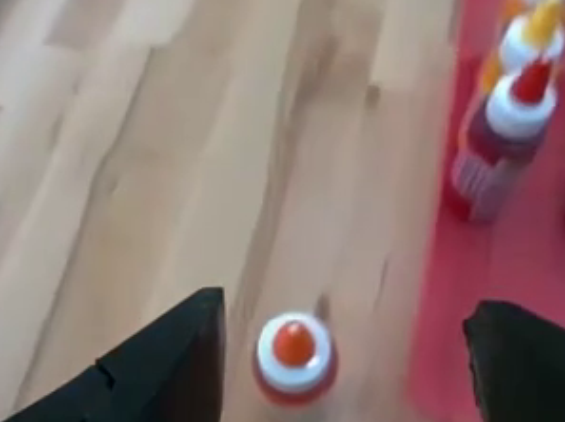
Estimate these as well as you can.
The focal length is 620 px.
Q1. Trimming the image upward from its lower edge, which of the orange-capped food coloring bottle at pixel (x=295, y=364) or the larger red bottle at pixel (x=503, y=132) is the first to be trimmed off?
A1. the orange-capped food coloring bottle

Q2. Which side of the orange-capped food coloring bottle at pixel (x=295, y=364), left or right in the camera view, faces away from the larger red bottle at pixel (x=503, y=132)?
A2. left

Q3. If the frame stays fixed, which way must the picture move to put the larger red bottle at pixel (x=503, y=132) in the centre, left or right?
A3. left

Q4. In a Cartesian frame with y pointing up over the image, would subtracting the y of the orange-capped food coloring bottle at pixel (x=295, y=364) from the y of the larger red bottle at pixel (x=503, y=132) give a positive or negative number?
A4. positive

